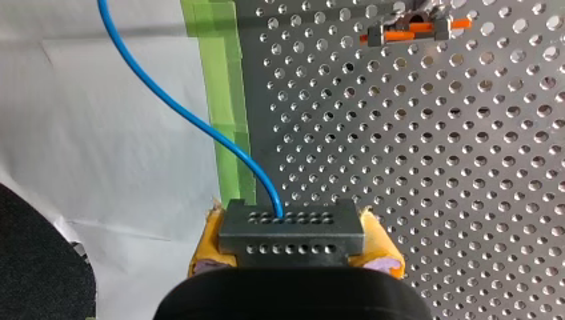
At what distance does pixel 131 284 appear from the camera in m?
0.572

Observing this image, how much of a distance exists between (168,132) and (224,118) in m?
0.076

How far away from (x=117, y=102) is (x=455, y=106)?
333 mm

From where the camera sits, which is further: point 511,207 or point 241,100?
point 241,100

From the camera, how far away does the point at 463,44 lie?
292 mm

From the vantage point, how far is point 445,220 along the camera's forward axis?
13.89 inches

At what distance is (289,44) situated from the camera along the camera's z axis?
1.096 ft

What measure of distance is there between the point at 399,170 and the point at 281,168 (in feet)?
0.362

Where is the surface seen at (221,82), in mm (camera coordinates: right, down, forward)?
(-58, -82, 371)

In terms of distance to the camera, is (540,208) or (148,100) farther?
(148,100)

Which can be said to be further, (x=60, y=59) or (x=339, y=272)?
(x=60, y=59)

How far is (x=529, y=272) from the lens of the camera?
347 millimetres

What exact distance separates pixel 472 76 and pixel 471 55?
0.052 ft

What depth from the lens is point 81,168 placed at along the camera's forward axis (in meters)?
0.509

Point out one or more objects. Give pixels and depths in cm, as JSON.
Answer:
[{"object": "connector", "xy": [293, 219], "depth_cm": 12.0}]

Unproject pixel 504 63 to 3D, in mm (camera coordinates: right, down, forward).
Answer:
(157, -77, 288)

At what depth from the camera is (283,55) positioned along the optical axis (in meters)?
0.340

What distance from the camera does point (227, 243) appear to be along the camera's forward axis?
114 mm
